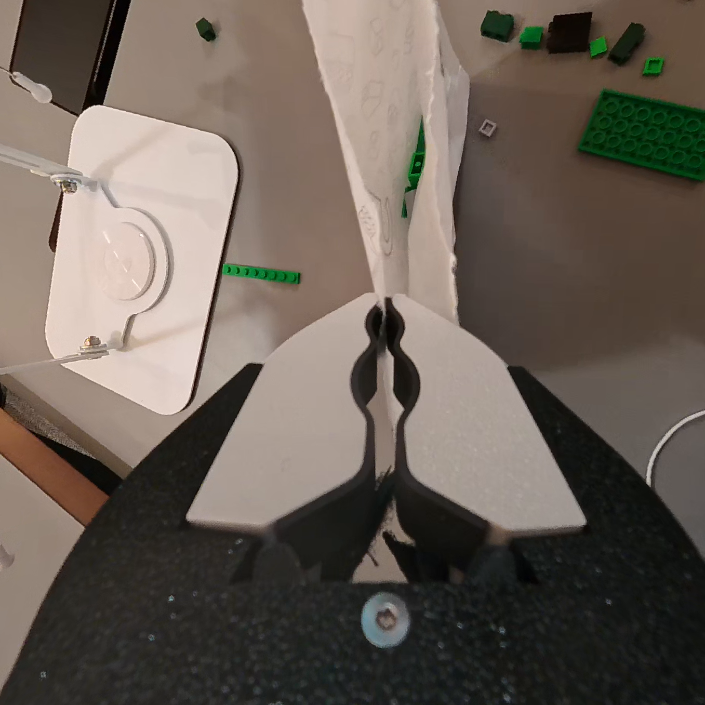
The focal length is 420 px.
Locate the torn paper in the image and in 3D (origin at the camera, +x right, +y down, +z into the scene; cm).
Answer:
(379, 89), at (0.8, -7.2, 11.0)

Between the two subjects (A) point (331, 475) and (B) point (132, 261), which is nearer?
(A) point (331, 475)

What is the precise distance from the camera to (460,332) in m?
0.105

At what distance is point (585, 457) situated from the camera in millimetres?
73

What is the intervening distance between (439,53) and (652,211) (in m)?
0.172

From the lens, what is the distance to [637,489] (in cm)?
6.7

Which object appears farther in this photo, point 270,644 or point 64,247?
point 64,247

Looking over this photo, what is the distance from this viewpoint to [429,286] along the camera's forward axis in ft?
0.440

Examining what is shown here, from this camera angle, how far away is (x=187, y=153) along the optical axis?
0.317m

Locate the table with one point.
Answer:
[584,315]

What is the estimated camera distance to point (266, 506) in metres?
0.069

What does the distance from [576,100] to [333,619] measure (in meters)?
0.272

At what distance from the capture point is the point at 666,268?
0.214 meters

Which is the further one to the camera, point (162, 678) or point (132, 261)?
point (132, 261)

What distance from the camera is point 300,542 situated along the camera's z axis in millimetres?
70

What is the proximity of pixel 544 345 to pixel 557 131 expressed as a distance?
4.87 inches

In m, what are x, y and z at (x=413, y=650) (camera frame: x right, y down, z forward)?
(0.007, 0.033, 0.049)

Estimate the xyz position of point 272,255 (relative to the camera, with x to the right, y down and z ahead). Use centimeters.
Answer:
(-5.7, -7.2, 30.8)

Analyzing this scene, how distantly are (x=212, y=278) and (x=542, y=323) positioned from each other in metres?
0.239
